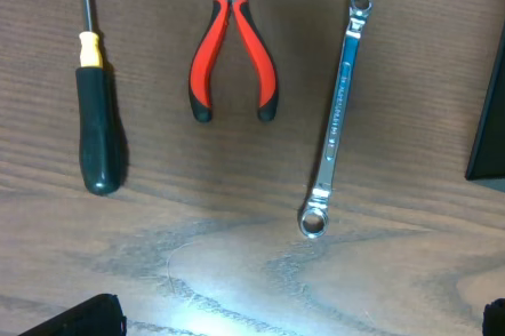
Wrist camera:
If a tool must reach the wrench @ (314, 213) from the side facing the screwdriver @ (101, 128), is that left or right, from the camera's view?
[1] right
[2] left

2

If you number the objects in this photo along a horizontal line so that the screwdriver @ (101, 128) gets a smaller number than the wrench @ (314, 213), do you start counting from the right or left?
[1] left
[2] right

1

